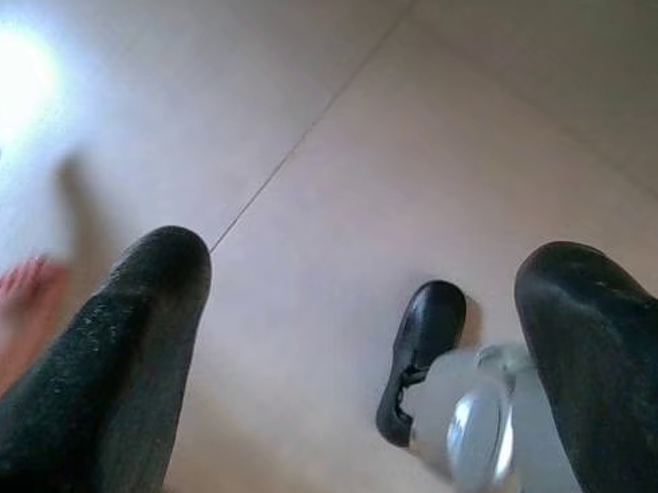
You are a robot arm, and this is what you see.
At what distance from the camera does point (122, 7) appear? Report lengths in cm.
Looks like 64.4 centimeters.
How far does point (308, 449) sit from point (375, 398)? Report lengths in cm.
I get 9.3 centimeters.
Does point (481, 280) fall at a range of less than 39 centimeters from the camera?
no
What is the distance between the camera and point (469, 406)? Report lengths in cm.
Depth: 27.1 centimeters.
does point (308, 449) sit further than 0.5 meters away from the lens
yes
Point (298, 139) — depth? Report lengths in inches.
The depth is 24.6 inches.
